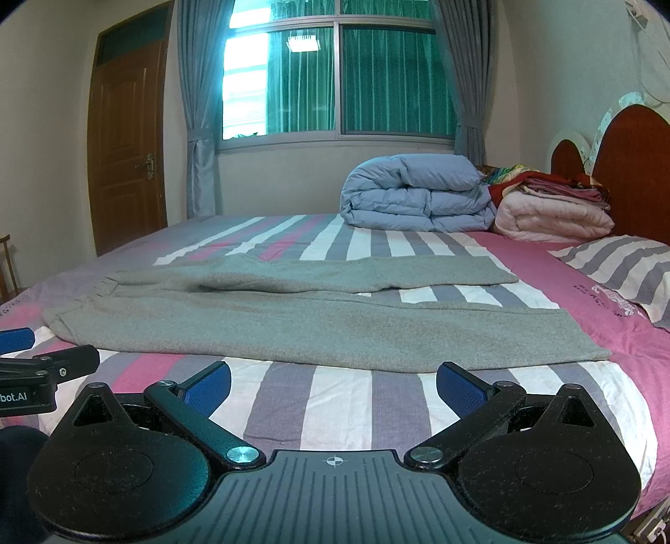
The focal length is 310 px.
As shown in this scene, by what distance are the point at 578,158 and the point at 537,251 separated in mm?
740

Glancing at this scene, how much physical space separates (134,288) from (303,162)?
4.662 ft

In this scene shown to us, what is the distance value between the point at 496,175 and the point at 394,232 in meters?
0.485

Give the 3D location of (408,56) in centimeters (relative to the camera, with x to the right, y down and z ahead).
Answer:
(44.6, -145.2, 153.9)

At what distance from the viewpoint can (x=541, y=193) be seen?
0.866 meters

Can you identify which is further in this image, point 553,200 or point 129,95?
point 129,95

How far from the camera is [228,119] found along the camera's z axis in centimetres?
171.5

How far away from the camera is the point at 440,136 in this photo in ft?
5.539

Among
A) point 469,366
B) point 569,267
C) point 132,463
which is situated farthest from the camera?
point 569,267

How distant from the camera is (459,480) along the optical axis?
0.156 ft

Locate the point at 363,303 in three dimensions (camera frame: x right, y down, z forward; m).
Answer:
(0.038, 0.021, 0.448)

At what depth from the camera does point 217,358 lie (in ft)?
1.041

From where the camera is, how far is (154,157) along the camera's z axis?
5.351 ft

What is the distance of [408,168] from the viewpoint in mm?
956

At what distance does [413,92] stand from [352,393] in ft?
6.347

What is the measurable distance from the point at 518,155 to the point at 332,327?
1918 millimetres

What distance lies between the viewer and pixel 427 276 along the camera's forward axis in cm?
55.8

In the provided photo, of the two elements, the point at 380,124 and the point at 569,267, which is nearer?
the point at 569,267

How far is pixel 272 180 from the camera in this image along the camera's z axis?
1.752 meters

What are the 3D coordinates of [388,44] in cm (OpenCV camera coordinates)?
(32.3, -152.9, 151.3)

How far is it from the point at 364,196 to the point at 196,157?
1.152 metres

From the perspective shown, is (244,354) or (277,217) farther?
(277,217)

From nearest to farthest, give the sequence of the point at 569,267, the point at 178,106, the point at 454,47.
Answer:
the point at 569,267
the point at 454,47
the point at 178,106
